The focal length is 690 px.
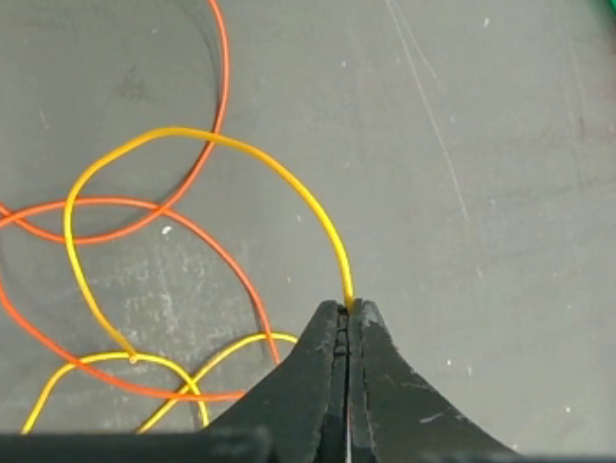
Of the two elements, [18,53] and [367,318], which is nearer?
[367,318]

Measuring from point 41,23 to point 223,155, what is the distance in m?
0.083

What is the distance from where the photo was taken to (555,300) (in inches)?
16.27

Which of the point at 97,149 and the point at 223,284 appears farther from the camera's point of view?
the point at 223,284

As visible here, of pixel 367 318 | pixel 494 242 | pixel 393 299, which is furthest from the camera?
pixel 494 242

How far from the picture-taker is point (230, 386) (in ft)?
0.912

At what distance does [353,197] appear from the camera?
1.068ft

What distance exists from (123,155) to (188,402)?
0.320 feet

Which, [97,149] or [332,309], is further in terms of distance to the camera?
[97,149]

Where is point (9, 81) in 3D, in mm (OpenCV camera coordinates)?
(-102, -51, 239)

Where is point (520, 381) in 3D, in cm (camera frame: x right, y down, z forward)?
(12.2, 8.6, 38.7)

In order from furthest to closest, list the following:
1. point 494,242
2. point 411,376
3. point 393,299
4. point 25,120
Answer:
point 494,242
point 393,299
point 25,120
point 411,376

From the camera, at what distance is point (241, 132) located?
0.959ft

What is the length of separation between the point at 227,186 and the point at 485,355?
0.584ft

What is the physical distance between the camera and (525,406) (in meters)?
0.388

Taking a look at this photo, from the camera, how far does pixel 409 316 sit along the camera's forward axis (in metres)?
0.340

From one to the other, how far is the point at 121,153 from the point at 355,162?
0.115m

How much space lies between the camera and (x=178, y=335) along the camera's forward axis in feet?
0.878

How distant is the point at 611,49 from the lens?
0.478 metres

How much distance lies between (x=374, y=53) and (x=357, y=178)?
0.065 metres

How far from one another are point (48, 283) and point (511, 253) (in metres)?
0.257

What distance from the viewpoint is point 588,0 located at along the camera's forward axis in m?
0.465

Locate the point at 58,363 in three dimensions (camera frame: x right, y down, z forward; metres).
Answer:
(-0.086, 0.046, 0.241)
